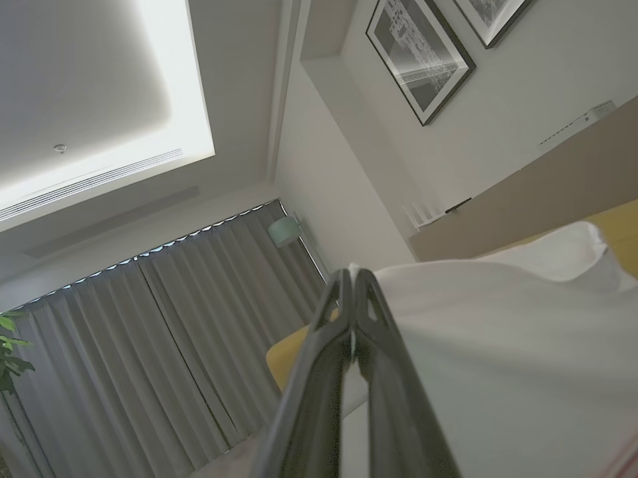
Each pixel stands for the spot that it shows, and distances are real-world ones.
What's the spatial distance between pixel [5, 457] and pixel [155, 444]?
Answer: About 1.04 m.
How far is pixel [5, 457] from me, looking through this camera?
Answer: Depth: 2.42 m.
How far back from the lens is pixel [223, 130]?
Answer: It's roughly 2.64 m from the lens.
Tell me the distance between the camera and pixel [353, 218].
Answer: Its depth is about 2.24 m.
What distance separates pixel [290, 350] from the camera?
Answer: Roughly 2.48 m from the viewpoint.
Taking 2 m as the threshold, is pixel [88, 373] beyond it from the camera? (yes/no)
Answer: Yes
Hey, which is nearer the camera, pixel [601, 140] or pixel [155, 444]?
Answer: Pixel [601, 140] is nearer the lens.
